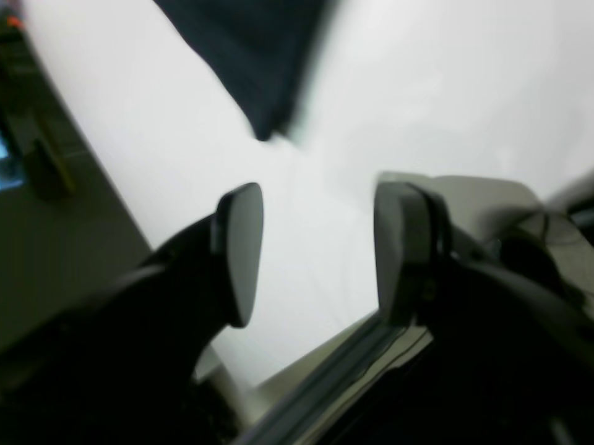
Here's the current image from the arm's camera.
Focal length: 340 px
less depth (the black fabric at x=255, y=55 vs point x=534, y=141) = point x=534, y=141
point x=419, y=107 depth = 11 centimeters
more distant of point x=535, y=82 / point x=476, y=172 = point x=476, y=172
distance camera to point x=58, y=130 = 204 centimeters
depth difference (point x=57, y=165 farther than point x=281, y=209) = 175 centimeters
